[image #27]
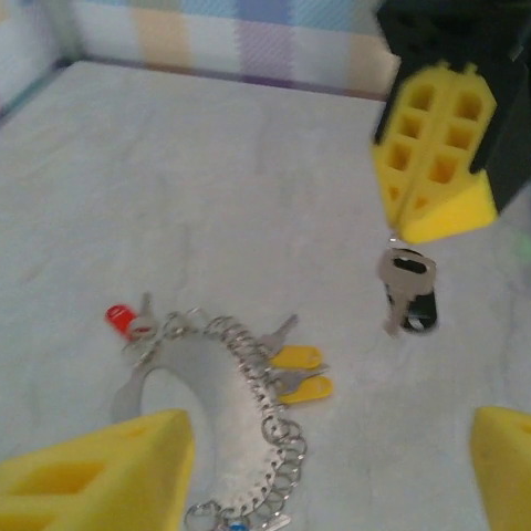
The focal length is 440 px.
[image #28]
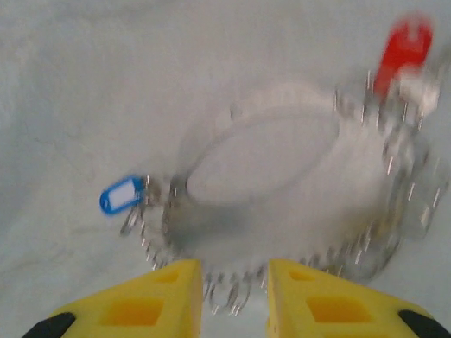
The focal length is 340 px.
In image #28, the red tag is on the right.
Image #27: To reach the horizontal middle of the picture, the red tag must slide right.
